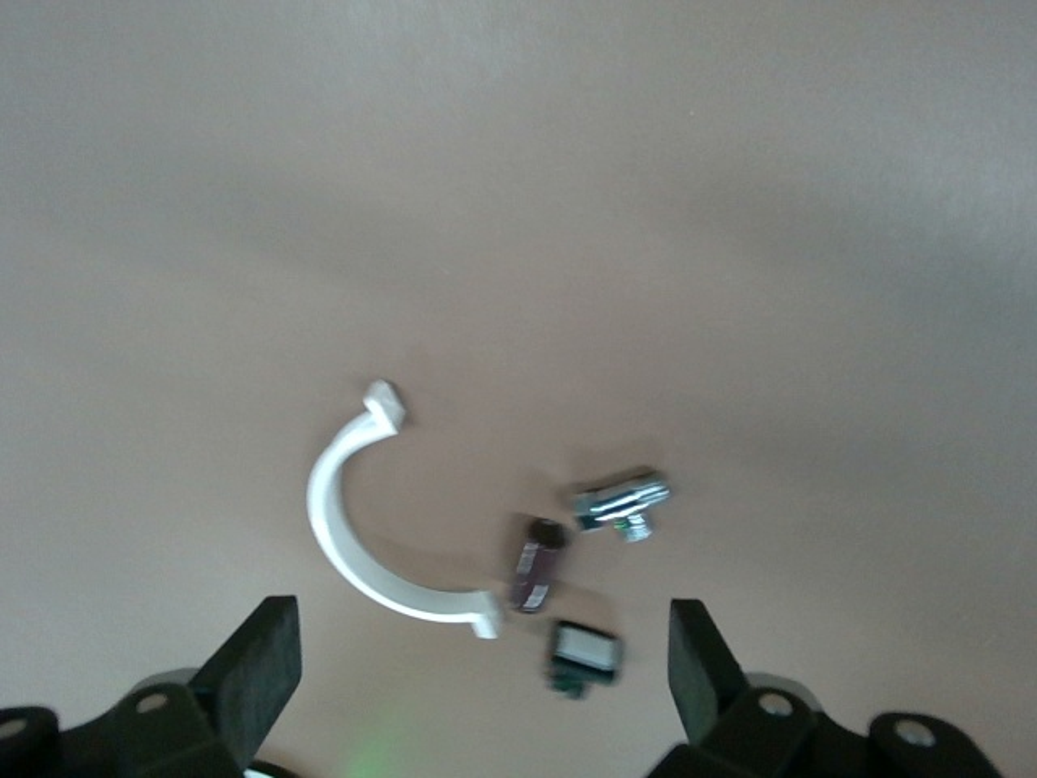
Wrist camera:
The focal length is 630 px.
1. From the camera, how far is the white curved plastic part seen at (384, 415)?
38.3 cm
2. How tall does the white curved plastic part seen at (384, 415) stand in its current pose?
2.3 cm
